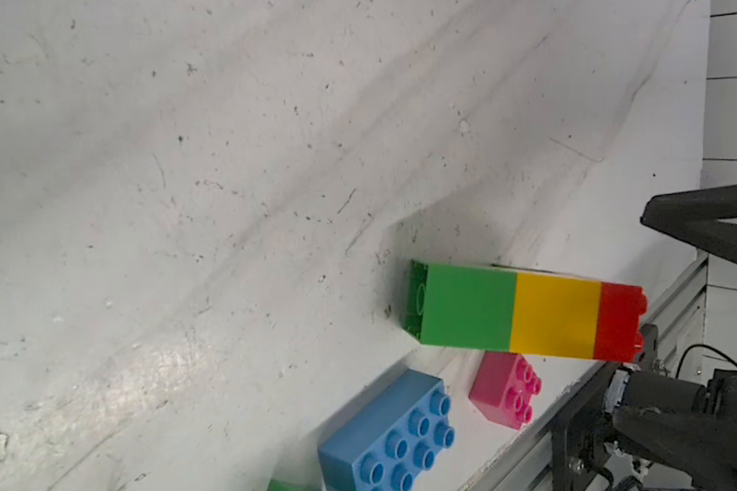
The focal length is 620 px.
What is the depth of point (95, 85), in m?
0.17
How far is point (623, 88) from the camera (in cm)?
46.5
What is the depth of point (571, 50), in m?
0.39
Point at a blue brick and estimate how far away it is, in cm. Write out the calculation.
Location: (381, 449)
Edges: (359, 413), (425, 470)
Span in the image = sqrt((425 - 359)^2 + (470 - 413)^2) = 87 px
Real span: about 3.9 cm
Distance from the camera = focal length * real span / span in the image = 620 * 3.9 / 87 = 27.8 cm
